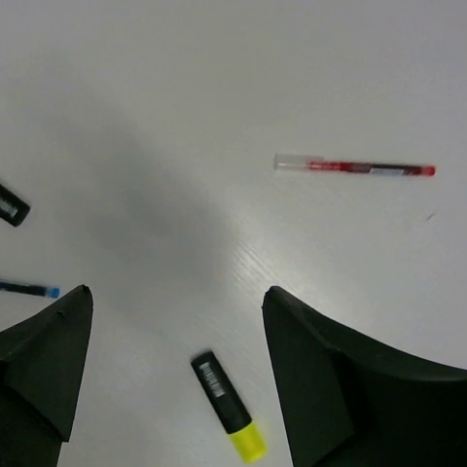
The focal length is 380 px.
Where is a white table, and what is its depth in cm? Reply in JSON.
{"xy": [160, 97], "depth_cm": 35.6}
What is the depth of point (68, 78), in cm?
36.0
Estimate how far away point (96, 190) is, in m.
0.36
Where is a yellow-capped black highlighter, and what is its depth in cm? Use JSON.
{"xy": [229, 407], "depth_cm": 34.8}
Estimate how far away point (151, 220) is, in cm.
36.0
